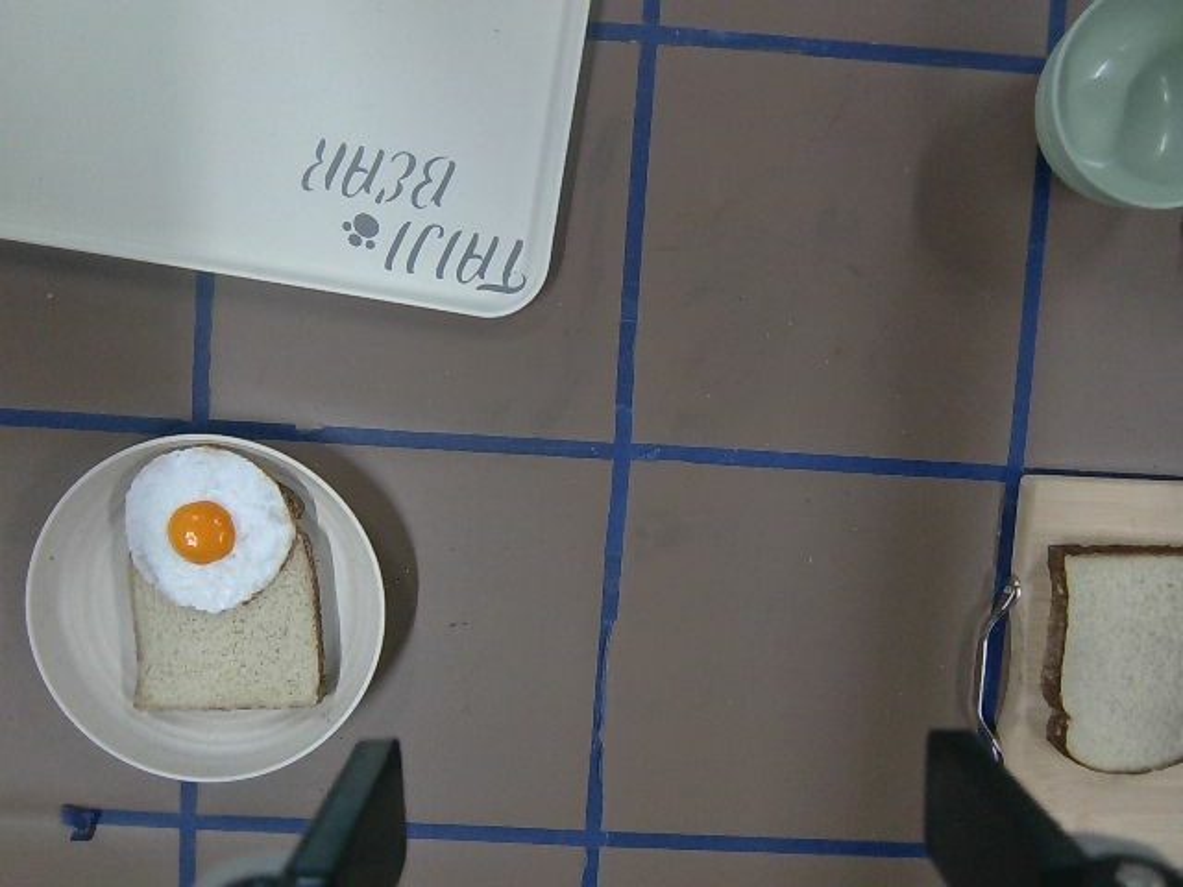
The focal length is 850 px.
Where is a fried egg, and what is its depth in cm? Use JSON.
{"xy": [211, 531], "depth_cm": 47.2}
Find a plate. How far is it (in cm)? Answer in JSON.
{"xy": [76, 590], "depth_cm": 49.2}
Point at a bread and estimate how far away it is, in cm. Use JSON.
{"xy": [1115, 627], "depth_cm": 50.1}
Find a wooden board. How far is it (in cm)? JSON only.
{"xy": [1061, 509], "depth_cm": 50.9}
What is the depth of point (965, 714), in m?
0.529
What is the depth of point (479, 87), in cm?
48.7
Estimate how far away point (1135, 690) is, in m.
0.505
